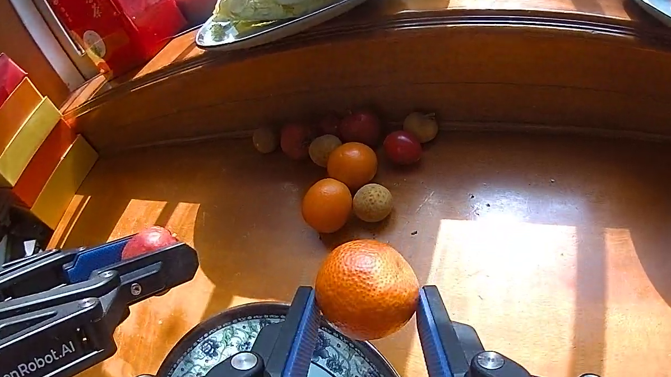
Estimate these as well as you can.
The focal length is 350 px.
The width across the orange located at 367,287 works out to 33 millimetres.
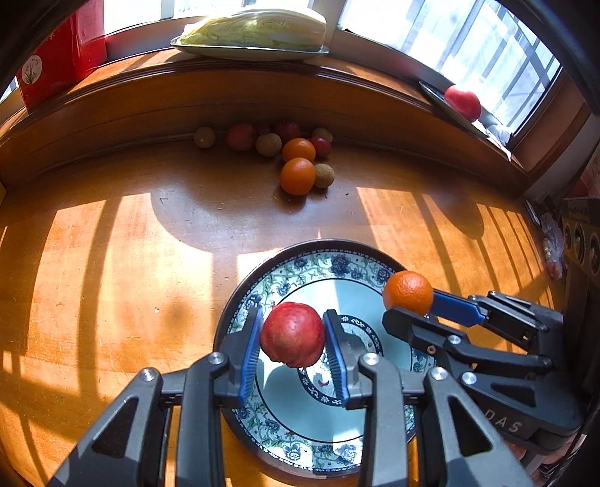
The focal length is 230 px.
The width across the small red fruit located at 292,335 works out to 30 millimetres.
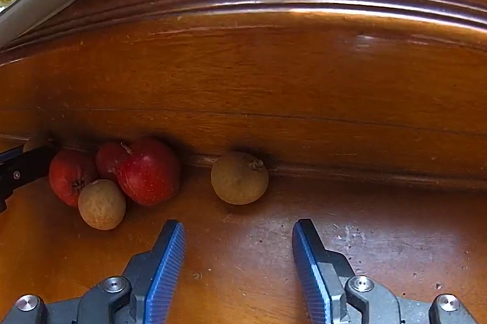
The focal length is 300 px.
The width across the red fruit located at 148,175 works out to 31 millimetres.
